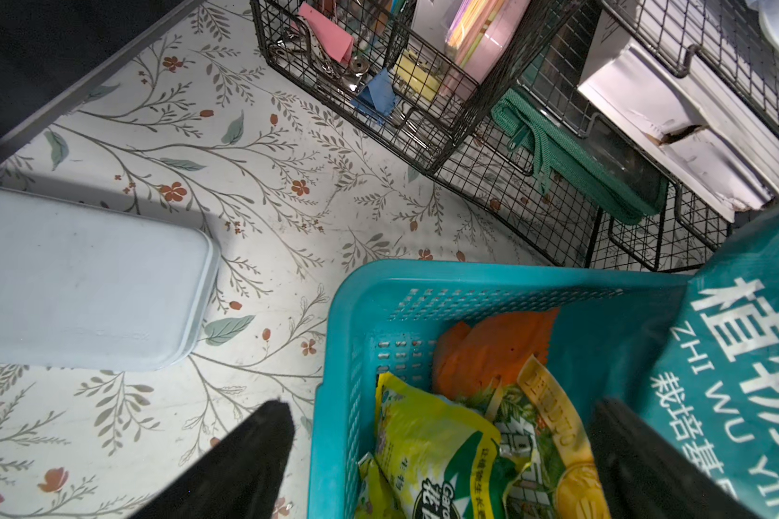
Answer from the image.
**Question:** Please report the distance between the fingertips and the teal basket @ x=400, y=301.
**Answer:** Around 5.1 inches.

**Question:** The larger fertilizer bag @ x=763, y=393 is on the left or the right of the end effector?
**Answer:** Right.

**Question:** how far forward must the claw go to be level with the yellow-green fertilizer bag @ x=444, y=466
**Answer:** Around 1.6 inches.

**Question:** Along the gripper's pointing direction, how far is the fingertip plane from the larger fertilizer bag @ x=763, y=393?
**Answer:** Around 1.1 inches.

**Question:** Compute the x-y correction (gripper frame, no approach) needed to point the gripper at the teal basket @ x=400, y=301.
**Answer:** Left by 1.0 inches, down by 2.0 inches.

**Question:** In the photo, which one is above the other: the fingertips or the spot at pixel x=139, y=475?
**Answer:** The fingertips.

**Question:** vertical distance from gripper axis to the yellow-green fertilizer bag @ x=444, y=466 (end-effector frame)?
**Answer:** Down by 3.9 inches.

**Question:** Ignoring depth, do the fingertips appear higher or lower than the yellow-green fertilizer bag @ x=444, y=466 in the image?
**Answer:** Higher.

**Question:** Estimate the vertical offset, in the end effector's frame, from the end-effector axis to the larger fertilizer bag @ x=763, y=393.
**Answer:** Down by 1.1 inches.

